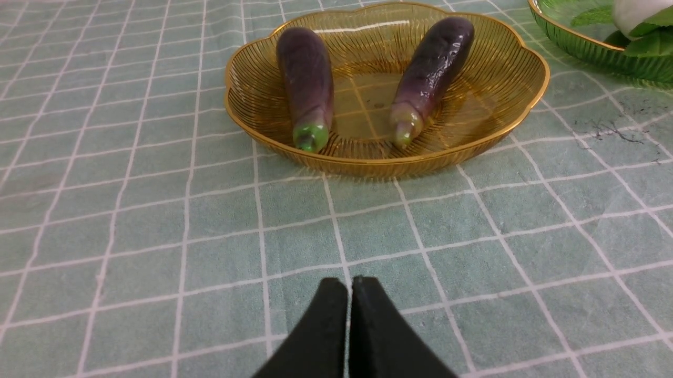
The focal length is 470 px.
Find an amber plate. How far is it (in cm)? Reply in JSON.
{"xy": [372, 34], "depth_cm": 45.7}
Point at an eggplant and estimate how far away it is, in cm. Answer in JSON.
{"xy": [440, 55], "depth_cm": 38.6}
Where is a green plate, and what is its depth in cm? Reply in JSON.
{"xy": [573, 20], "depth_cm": 48.7}
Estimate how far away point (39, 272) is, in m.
0.29
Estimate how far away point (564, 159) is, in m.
0.34
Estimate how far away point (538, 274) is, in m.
0.26
